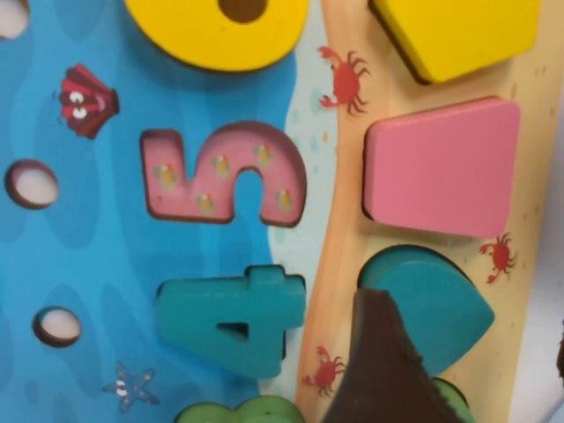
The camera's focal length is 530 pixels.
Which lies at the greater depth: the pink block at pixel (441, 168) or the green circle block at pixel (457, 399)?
The green circle block.

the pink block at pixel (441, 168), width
1.4 inches.

